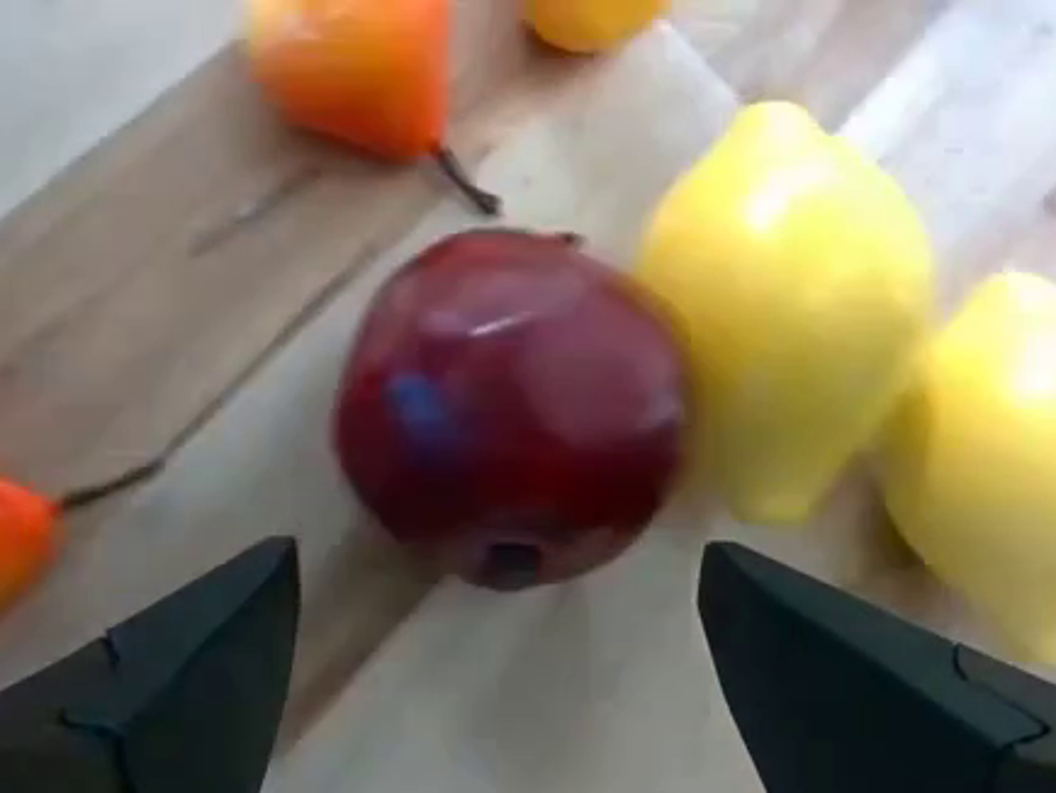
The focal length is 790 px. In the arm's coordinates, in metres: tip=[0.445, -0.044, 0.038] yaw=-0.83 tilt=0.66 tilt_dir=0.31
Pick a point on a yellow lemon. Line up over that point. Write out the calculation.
Yellow lemon: pixel (792, 307)
Where the gripper would land: (496, 581)
Offset right in the picture: about 0.037 m
Offset up in the picture: about 0.037 m
Picture right, in the arm's axes = (cos(yaw), sin(yaw)) = (cos(-0.83), sin(-0.83)) = (0.675, -0.738)
Picture up, in the arm's axes = (-sin(yaw), cos(yaw)) = (0.738, 0.675)
Move = offset right * picture right + offset up * picture up = 0.037 * (0.675, -0.738) + 0.037 * (0.738, 0.675) = (0.052, -0.002) m
New position = tip + move = (0.445, -0.044) + (0.052, -0.002) = (0.497, -0.046) m
Distance to move = sqrt(0.052^2 + (-0.002)^2) = 0.052 m
Already lined up (within 0.02 m)? 0.052 >= 0.02, so no
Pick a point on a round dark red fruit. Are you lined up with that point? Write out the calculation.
Round dark red fruit: pixel (509, 407)
Where the gripper would land: (496, 581)
Offset right in the picture: about -0.007 m
Offset up in the picture: about 0.020 m
Picture right, in the arm's axes = (cos(yaw), sin(yaw)) = (cos(-0.83), sin(-0.83)) = (0.675, -0.738)
Picture up, in the arm's axes = (-sin(yaw), cos(yaw)) = (0.738, 0.675)
Move = offset right * picture right + offset up * picture up = -0.007 * (0.675, -0.738) + 0.020 * (0.738, 0.675) = (0.010, 0.019) m
New position = tip + move = (0.445, -0.044) + (0.010, 0.019) = (0.455, -0.025) m
Distance to move = sqrt(0.010^2 + 0.019^2) = 0.021 m
Lined up (within 0.02 m)? 0.021 >= 0.02, so no
